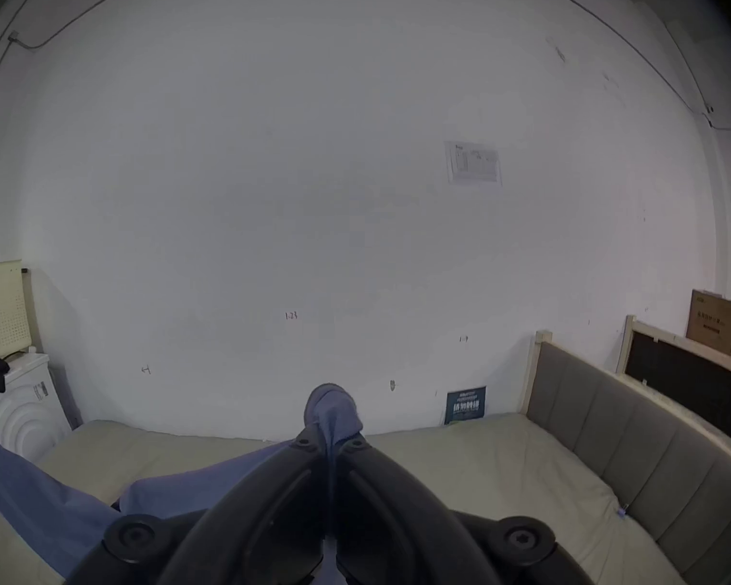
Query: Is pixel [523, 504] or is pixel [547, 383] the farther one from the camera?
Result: pixel [547, 383]
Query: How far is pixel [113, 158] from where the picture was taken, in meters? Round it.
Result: 0.68
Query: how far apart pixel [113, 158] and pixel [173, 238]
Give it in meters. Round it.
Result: 0.49
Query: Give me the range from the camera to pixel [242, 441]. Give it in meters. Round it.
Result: 0.86
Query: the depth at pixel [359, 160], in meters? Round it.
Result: 0.83
